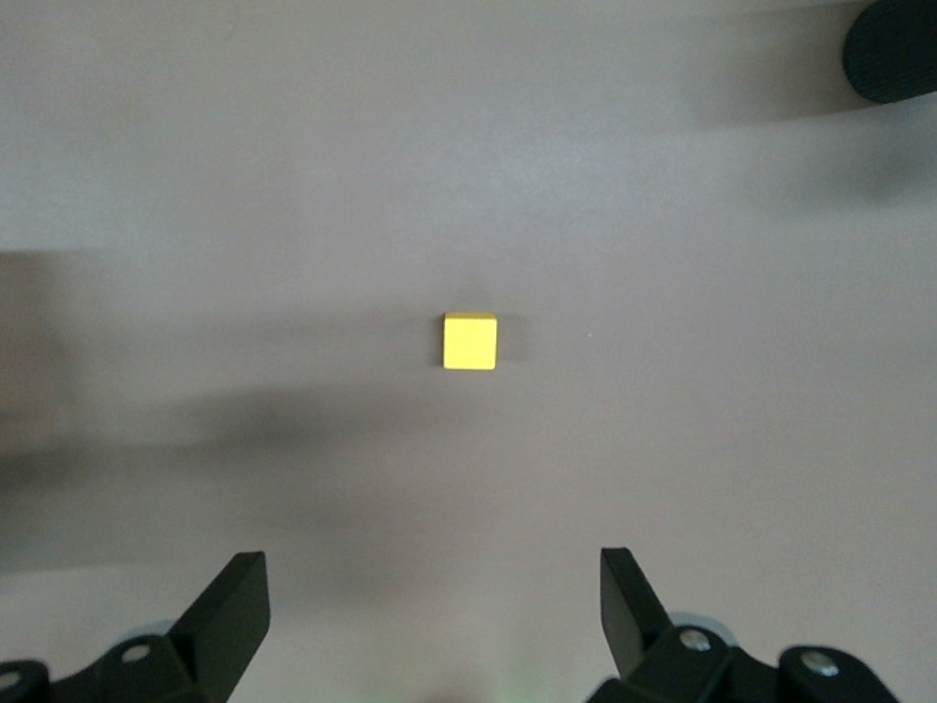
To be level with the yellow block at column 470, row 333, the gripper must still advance 38.5 centimetres.
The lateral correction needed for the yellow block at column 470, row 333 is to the right.
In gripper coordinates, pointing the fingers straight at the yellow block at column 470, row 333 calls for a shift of 1.3 centimetres right and 3.5 centimetres up.
